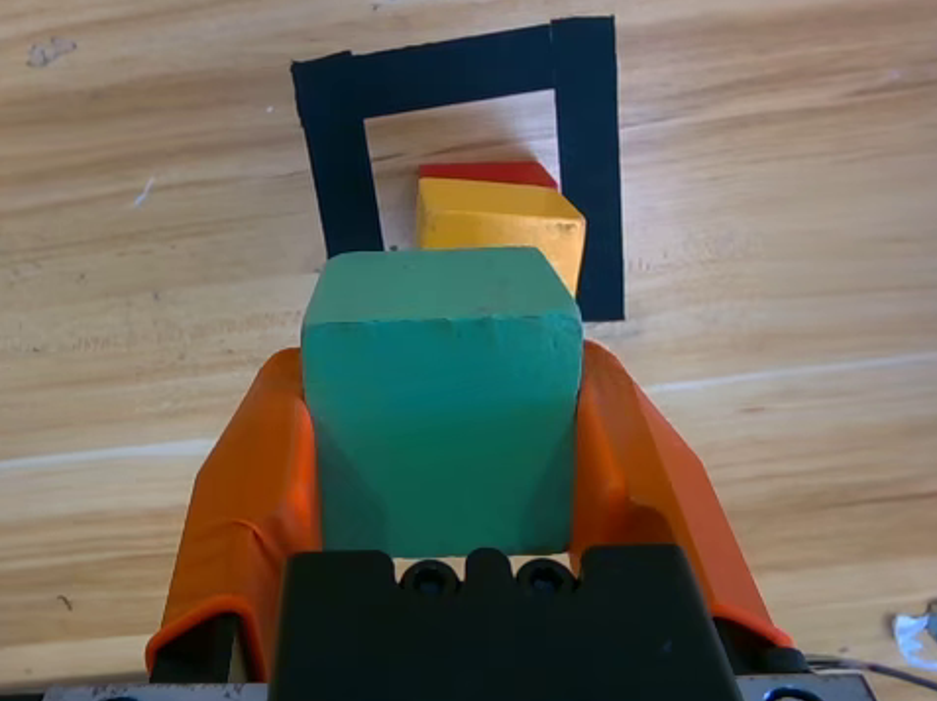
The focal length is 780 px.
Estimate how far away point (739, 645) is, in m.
0.083
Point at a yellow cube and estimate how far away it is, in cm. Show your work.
Pixel: (464, 215)
Endpoints: (419, 198), (582, 247)
Size in pixels = √((582 − 419)² + (247 − 198)²) = 170 px
Actual size ≈ 4.2 cm
Depth = focal length × actual size ÷ size in pixels = 780 × 4.2 ÷ 170 = 19.3 cm
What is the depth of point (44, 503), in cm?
31.1
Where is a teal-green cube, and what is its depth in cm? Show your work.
Pixel: (439, 352)
Endpoints: (310, 407), (575, 399)
Size in pixels = √((575 − 310)² + (407 − 399)²) = 265 px
Actual size ≈ 4.1 cm
Depth = focal length × actual size ÷ size in pixels = 780 × 4.1 ÷ 265 = 12.1 cm
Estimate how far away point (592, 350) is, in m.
0.131
